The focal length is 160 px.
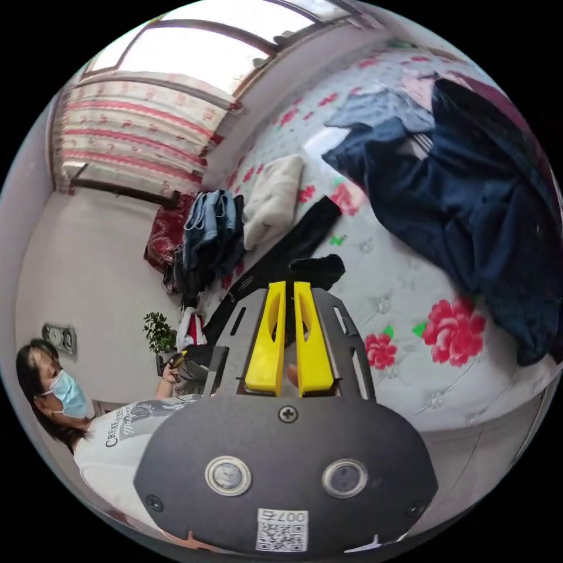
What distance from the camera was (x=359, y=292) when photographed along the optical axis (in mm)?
371

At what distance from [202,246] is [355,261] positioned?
0.58m

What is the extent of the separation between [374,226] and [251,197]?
55.8cm

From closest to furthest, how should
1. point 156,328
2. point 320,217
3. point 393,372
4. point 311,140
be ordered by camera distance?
point 393,372 → point 320,217 → point 311,140 → point 156,328

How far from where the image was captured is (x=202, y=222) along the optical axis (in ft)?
1.90

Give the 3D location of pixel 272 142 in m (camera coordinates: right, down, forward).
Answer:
(-0.074, -1.009, 0.893)

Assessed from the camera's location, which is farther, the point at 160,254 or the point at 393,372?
the point at 160,254

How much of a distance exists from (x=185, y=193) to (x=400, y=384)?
2.37m

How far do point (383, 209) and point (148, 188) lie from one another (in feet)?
7.34

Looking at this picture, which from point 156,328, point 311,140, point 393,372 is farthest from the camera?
point 156,328

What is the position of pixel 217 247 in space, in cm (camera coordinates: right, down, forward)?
(-30.8, -18.4, 72.6)

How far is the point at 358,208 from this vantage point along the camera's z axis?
39.9 cm

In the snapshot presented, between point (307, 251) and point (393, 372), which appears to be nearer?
point (393, 372)

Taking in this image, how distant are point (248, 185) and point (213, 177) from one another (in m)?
1.00

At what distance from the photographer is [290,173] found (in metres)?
0.55

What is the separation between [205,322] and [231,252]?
2.162 feet

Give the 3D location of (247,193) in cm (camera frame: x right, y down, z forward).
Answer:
(-24.3, -63.2, 100.2)

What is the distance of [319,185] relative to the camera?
521 mm

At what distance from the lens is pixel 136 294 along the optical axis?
1427 millimetres

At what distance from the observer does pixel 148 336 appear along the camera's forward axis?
125.0cm

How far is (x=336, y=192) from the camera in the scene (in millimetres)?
463

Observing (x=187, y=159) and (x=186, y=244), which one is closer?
(x=186, y=244)

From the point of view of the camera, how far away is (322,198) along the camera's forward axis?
427 millimetres
